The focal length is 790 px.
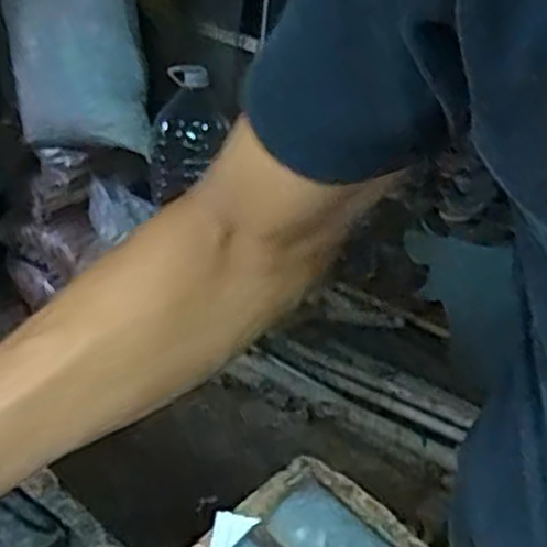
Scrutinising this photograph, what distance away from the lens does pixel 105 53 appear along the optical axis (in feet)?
5.363

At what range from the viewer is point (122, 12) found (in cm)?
173.4

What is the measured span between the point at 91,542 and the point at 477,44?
39.7 centimetres

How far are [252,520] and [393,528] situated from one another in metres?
0.080

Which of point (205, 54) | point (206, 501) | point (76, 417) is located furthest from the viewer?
point (205, 54)

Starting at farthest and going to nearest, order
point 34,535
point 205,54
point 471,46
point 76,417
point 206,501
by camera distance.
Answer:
point 205,54 → point 206,501 → point 34,535 → point 76,417 → point 471,46

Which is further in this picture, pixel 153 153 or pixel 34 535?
pixel 153 153

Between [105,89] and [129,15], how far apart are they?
19.1cm

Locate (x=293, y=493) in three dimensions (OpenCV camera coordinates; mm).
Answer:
(10, 127, 477)

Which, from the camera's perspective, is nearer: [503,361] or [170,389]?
[170,389]

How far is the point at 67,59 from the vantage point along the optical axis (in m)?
1.618

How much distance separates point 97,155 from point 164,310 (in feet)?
4.745

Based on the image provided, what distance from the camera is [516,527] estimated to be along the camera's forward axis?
0.398 meters

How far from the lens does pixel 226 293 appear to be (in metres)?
0.379

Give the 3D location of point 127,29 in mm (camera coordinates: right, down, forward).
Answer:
(-322, -539, 1674)

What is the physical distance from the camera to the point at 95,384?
1.204ft

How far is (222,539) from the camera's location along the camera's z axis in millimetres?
454

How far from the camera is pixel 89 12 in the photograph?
173.9 cm

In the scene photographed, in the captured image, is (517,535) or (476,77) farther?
(517,535)

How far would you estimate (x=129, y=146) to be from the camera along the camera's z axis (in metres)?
1.733

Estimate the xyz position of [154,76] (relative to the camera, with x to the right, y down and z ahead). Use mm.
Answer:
(-269, -446, 1732)

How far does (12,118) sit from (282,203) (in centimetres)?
183.7

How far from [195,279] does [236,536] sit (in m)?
0.166
